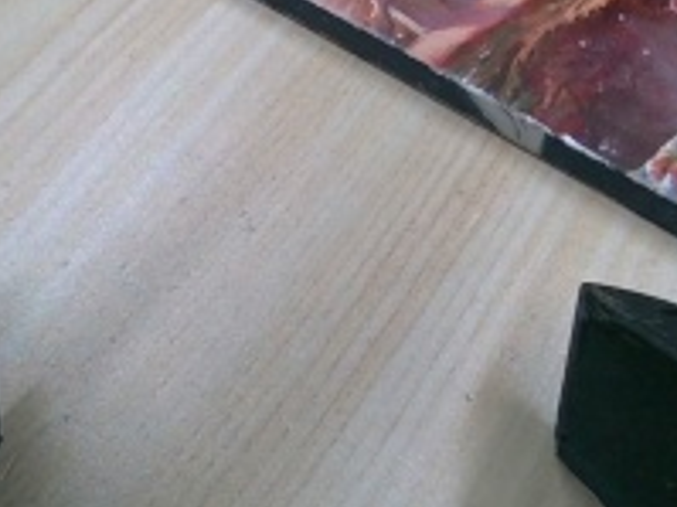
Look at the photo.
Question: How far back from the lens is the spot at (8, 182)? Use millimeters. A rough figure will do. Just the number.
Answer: 117

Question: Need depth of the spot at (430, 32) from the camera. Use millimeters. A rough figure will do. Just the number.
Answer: 136

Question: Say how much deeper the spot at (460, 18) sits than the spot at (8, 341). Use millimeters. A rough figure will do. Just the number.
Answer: 36

